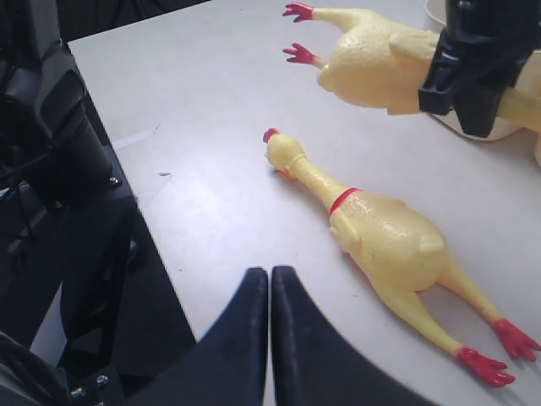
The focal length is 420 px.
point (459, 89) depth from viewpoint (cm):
31
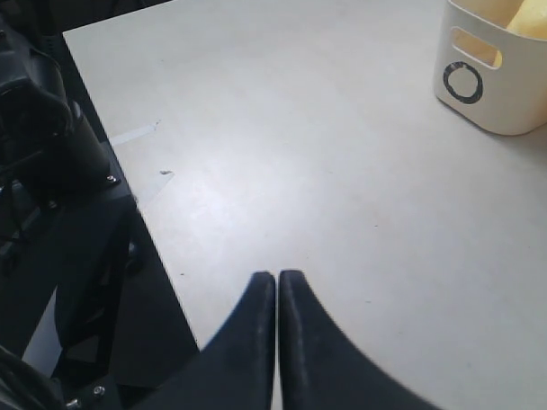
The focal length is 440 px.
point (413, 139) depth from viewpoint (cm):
58
